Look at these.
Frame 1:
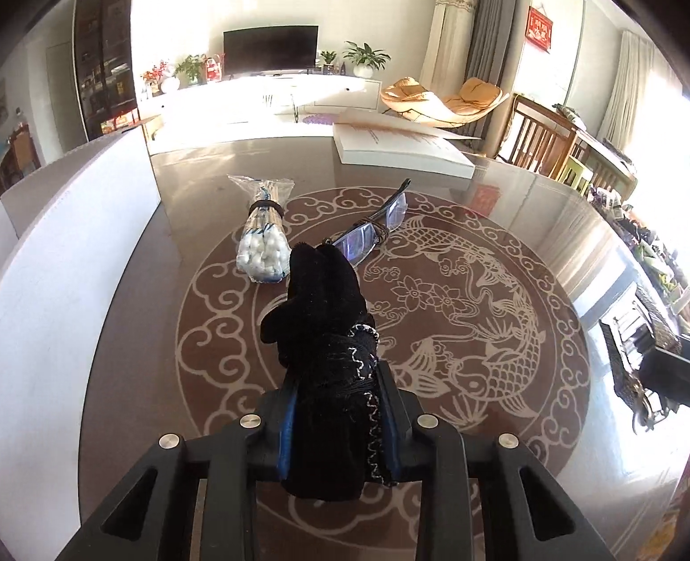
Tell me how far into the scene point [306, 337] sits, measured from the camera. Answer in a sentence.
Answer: The distance between the camera and point [306, 337] comes out to 11.9 centimetres.
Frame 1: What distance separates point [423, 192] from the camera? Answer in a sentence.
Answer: Point [423, 192] sits 32.7 centimetres from the camera.
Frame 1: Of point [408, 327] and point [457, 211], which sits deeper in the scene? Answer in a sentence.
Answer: Depth comparison of point [408, 327] and point [457, 211]: the farther is point [457, 211].
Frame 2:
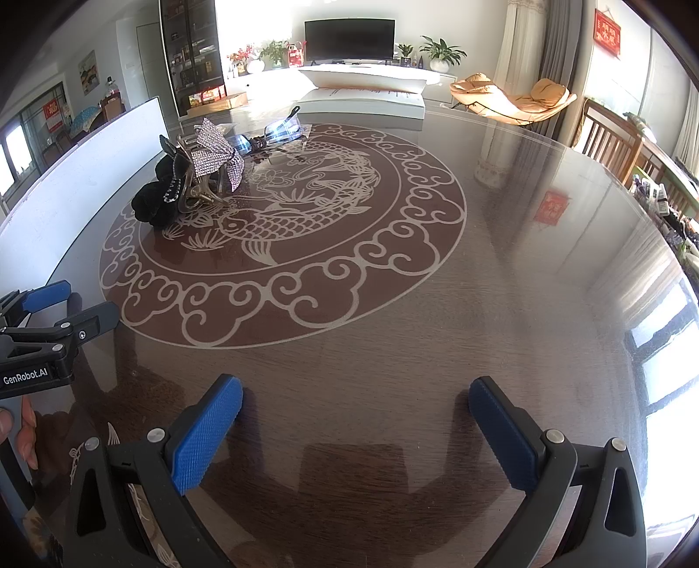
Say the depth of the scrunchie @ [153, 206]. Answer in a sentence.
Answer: The scrunchie @ [153, 206] sits 17.9 centimetres from the camera.
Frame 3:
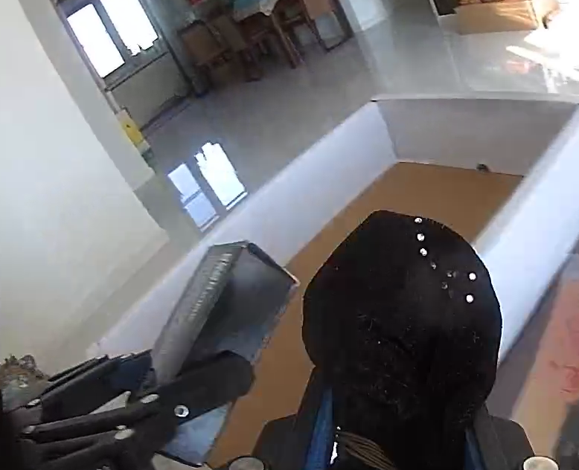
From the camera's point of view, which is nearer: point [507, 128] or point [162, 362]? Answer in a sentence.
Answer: Measured from the camera, the closer of point [507, 128] and point [162, 362] is point [162, 362].
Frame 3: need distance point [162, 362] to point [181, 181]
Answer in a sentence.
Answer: Point [162, 362] and point [181, 181] are 342.2 centimetres apart.
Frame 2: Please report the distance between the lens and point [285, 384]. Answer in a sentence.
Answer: Relative to the camera, point [285, 384] sits at a depth of 12.8 centimetres.
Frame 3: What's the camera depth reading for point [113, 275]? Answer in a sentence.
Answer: The camera depth at point [113, 275] is 271.4 centimetres.
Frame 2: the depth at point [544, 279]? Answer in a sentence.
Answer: The camera depth at point [544, 279] is 16.9 centimetres.
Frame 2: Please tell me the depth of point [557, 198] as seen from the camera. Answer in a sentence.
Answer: Measured from the camera, point [557, 198] is 24.6 centimetres away.
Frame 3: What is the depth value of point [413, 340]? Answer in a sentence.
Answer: The estimated depth of point [413, 340] from the camera is 9.5 centimetres.
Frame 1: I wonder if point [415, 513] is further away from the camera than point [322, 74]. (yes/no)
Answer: no
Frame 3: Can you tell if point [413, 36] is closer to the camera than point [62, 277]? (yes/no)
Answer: no
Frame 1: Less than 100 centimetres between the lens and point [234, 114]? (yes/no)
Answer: no
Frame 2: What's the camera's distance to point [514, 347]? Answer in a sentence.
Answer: Point [514, 347] appears at a camera distance of 13.8 centimetres.
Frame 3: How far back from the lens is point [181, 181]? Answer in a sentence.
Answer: In camera coordinates, point [181, 181] has a depth of 348.6 centimetres.
